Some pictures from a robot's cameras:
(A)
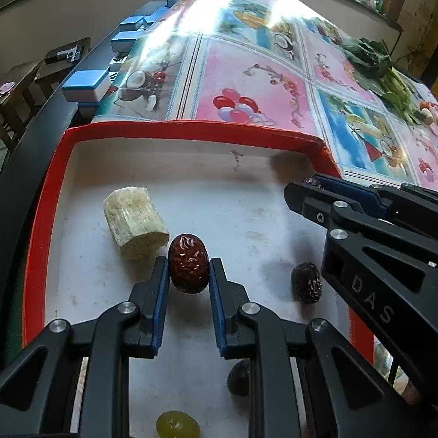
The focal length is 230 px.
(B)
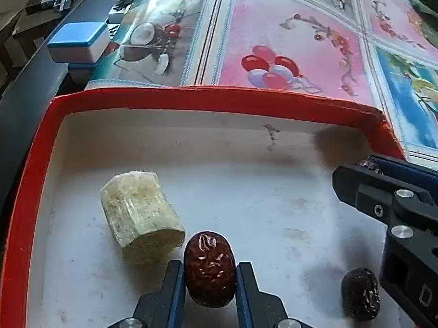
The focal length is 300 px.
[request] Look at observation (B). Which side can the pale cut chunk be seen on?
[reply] Left.
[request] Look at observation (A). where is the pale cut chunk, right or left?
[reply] Left.
